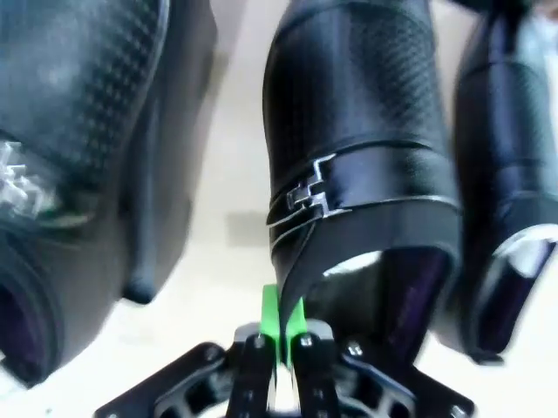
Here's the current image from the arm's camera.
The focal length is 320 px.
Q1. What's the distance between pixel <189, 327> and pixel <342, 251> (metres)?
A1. 0.217 metres

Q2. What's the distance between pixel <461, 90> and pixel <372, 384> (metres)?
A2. 0.201 metres

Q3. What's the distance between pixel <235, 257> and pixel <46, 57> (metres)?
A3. 0.201 metres

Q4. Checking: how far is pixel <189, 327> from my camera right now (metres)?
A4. 0.274 metres

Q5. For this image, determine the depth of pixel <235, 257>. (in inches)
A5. 9.8 inches

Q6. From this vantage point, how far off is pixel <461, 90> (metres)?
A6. 0.187 metres

